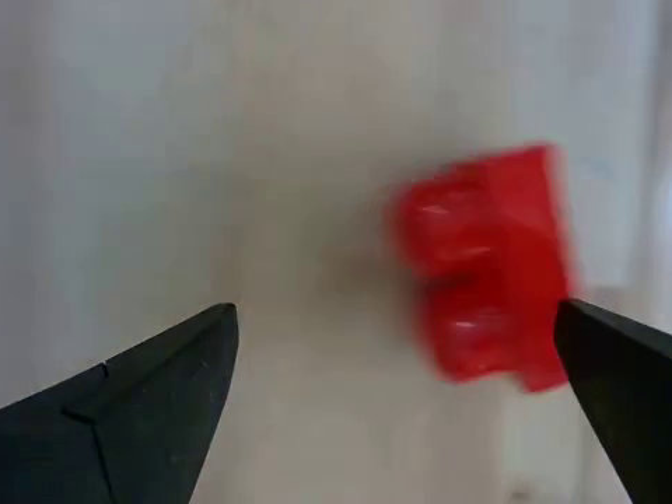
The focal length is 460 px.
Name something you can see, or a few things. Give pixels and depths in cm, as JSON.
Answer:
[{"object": "red block", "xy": [486, 265], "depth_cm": 11.7}]

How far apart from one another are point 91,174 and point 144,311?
0.129ft

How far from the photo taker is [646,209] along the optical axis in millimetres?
149

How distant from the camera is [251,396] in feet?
0.450

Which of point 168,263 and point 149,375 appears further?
point 168,263

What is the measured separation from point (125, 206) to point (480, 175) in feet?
0.312

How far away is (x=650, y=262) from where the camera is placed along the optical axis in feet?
0.496

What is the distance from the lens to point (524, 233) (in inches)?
4.49

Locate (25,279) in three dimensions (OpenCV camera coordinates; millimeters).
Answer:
(-82, 7, 126)

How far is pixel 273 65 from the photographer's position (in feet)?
0.419

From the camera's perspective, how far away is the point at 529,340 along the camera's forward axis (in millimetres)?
117

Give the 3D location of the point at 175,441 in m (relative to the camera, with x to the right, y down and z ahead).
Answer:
(-0.027, 0.032, 0.079)

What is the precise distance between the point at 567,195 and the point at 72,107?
148mm

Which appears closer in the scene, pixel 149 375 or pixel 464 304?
pixel 149 375

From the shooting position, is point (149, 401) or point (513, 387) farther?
point (513, 387)

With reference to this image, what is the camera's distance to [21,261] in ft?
0.410

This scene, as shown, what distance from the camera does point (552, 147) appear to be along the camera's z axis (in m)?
0.141

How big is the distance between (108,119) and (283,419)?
98 mm
